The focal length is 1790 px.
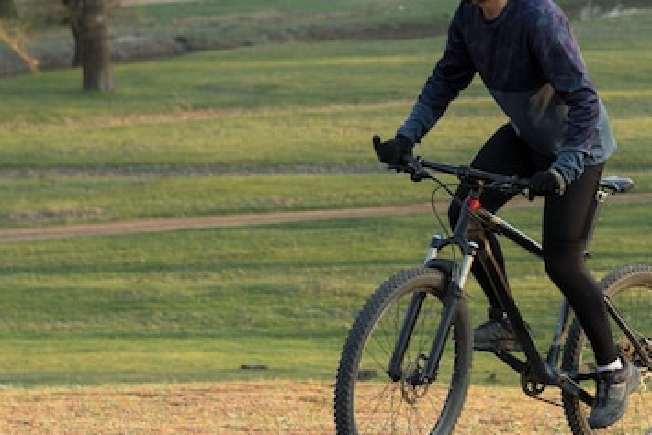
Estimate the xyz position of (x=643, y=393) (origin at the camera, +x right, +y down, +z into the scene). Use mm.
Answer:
(1621, 900, 9072)

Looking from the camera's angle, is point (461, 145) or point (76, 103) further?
point (76, 103)

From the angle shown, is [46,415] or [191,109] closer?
[46,415]

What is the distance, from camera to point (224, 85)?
161 ft

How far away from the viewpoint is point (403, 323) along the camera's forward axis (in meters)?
7.55

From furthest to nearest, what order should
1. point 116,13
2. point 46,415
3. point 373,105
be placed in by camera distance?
point 116,13, point 373,105, point 46,415

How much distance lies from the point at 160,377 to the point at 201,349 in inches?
115

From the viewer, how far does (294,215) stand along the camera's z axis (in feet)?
94.9

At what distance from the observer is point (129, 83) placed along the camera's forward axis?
1959 inches

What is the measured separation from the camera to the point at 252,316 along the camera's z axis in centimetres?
2127

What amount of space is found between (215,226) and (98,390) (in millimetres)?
14961

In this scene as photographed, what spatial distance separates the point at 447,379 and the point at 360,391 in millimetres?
665

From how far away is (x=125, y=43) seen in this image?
62131 mm

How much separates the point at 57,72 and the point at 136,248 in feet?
96.5

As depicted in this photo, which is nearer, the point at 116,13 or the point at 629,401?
the point at 629,401

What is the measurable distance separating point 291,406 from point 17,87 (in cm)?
4110

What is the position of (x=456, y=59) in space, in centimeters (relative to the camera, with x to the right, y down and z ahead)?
(58, -70, 793)

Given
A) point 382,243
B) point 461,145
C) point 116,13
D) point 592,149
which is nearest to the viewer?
point 592,149

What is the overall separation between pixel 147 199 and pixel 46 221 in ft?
7.03

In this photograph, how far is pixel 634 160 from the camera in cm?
3258

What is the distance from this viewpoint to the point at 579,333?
8.39m

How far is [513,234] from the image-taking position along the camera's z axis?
7.88 m

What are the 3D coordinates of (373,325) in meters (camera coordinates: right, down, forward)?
(0.20, 0.45, 7.41)
